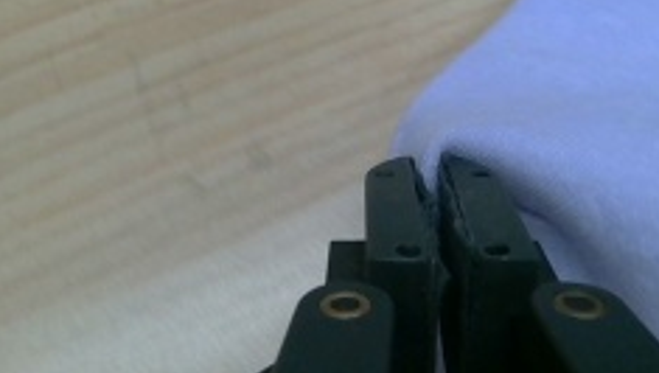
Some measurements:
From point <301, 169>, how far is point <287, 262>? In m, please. 0.022 m.
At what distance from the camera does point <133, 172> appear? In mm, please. 146 mm.
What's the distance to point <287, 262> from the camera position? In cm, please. 13.7 cm.
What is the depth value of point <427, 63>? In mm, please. 154 mm.
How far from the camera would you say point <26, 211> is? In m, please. 0.143 m.
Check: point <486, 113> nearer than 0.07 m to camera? No.
